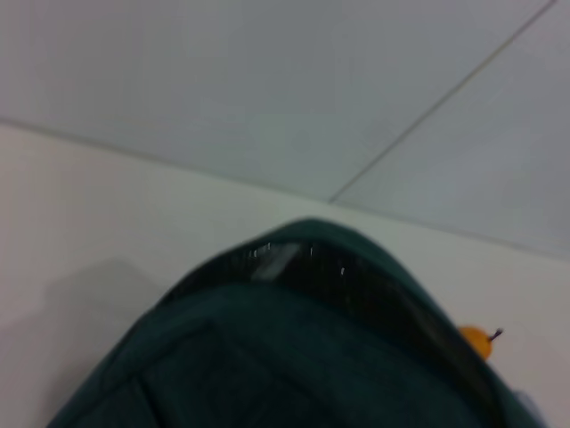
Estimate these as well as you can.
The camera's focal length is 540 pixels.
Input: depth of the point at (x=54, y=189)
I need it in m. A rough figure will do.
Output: Roughly 0.40 m.
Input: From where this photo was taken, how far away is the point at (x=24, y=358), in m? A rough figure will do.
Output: Estimated at 0.32 m.
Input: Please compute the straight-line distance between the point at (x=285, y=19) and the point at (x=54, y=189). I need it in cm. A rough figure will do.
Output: They're about 21 cm apart.
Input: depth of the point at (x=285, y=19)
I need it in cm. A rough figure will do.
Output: Depth: 38 cm.
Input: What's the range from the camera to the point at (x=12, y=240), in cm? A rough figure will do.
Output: Its depth is about 36 cm.
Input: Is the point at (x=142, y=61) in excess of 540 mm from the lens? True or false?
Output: False
